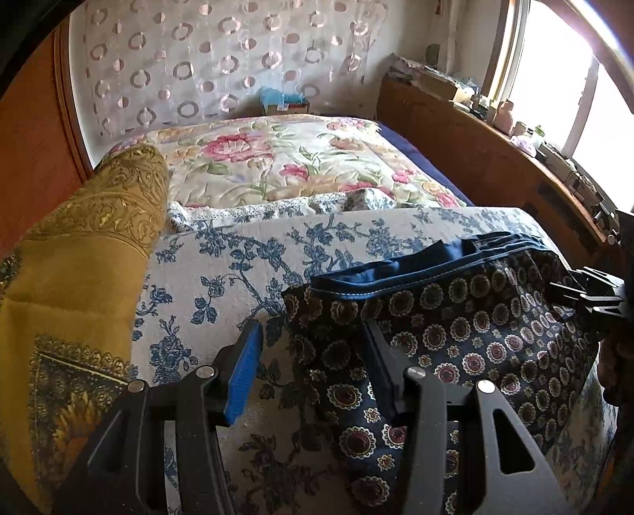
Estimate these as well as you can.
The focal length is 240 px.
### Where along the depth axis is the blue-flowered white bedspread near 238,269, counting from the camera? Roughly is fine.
~0.15 meters

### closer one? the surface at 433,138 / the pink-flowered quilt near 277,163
The pink-flowered quilt near 277,163

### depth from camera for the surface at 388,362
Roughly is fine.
~0.08 meters

